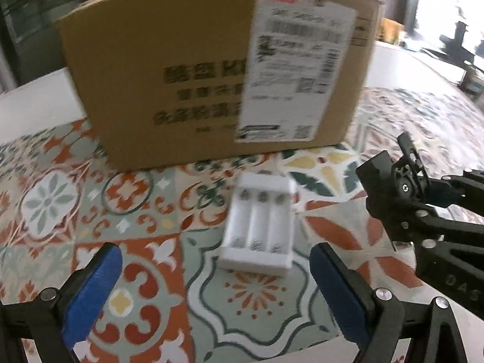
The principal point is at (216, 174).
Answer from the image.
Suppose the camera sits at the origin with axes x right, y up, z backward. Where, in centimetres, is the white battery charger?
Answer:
(3.1, -3.5, -16.6)
